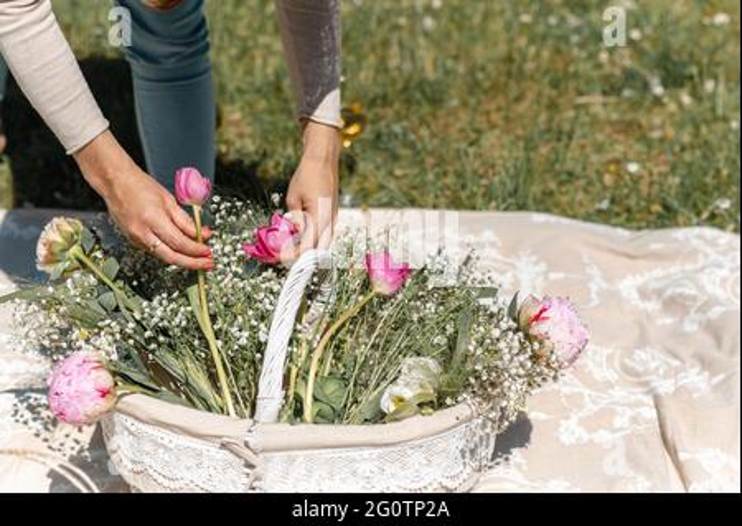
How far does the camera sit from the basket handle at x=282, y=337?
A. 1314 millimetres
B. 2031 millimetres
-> B.
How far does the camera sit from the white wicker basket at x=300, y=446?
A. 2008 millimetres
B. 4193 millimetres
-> A.
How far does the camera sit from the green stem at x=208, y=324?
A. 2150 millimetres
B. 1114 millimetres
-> A.
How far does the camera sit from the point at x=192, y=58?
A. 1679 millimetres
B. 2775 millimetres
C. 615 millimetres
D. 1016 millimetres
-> B.
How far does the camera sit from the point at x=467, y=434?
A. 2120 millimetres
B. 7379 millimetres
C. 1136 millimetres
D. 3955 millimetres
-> A.
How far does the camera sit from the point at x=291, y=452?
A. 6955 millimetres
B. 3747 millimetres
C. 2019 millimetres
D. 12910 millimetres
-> C.
